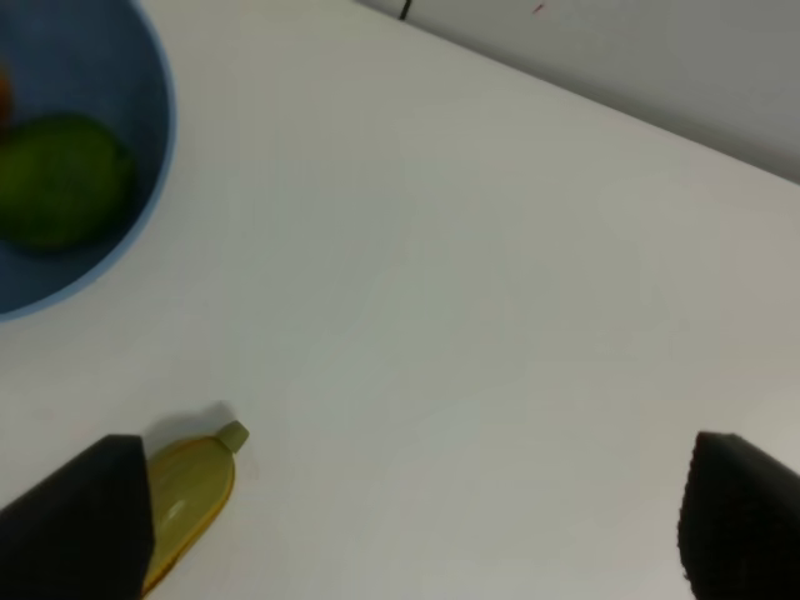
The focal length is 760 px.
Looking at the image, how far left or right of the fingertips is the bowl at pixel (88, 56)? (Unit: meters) left: 0.162 m
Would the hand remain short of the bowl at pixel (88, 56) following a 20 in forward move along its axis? no
